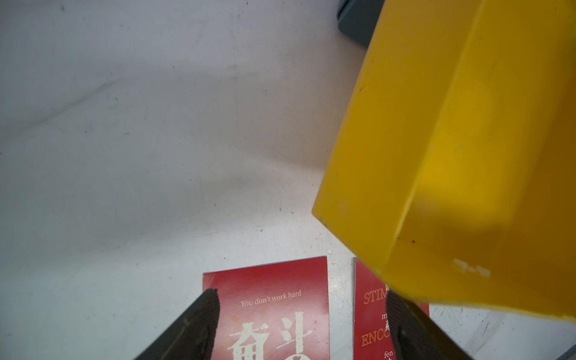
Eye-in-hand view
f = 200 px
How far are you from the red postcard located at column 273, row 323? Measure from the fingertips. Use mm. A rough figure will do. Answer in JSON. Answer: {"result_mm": 85}
